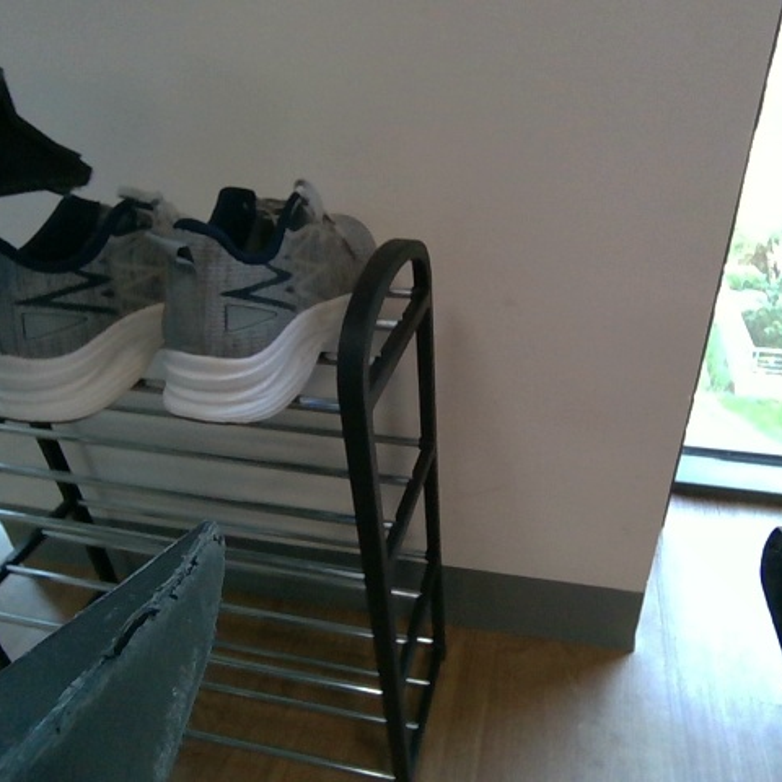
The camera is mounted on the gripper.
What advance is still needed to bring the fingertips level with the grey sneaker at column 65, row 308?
about 11.1 inches

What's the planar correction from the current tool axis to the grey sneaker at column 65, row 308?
left by 9.1 inches, down by 3.0 inches

